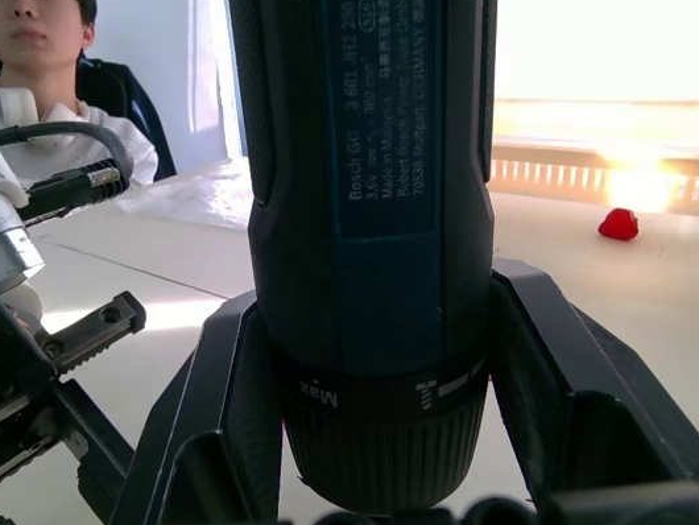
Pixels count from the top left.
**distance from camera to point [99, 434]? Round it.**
5 in

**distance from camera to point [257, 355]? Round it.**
3 in

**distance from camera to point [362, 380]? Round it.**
3 in

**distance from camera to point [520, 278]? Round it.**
3 in

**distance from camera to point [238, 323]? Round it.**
3 in

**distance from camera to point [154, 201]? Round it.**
27 in

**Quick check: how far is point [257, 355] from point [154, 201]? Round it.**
27 in

